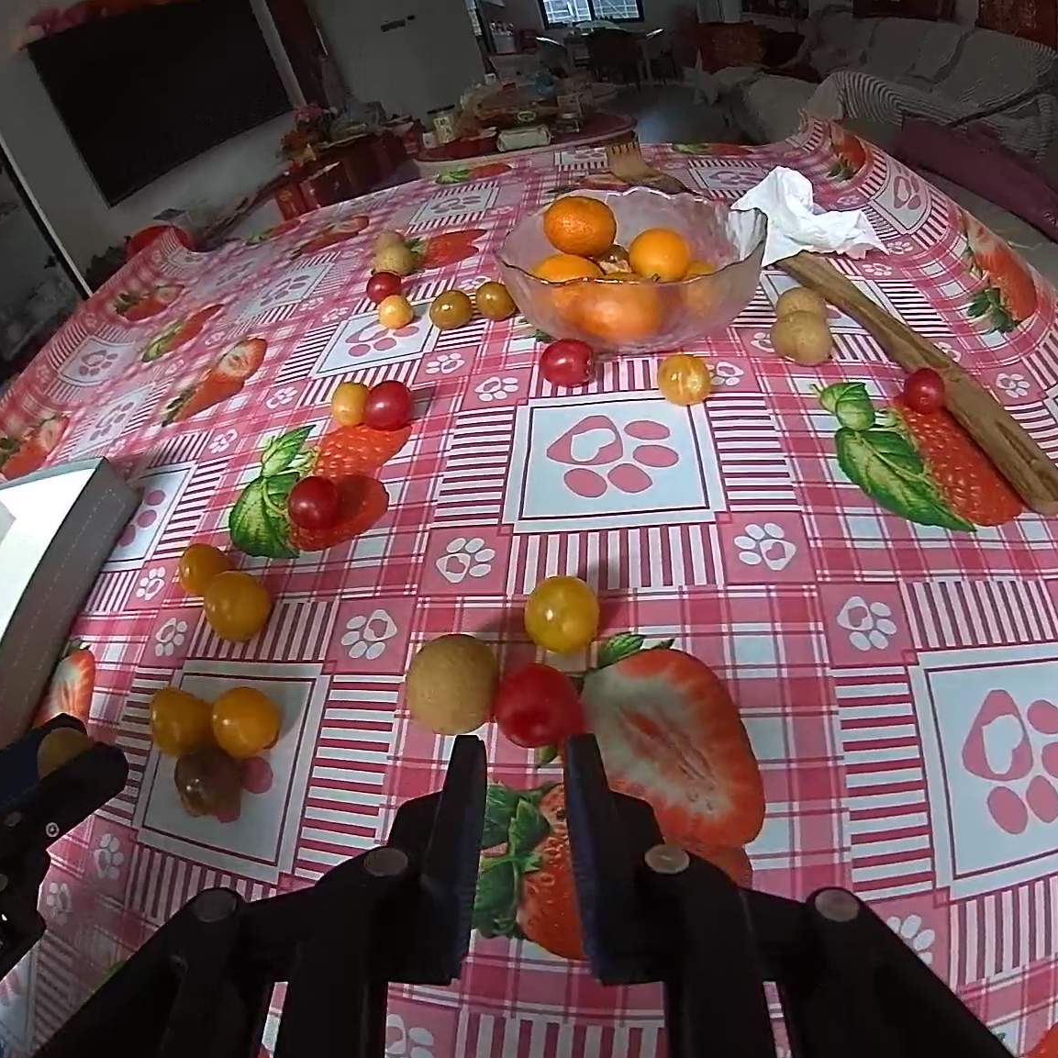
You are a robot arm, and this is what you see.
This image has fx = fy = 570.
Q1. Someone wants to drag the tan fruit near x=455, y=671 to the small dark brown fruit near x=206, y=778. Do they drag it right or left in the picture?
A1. Left

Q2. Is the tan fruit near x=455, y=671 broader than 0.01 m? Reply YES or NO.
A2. YES

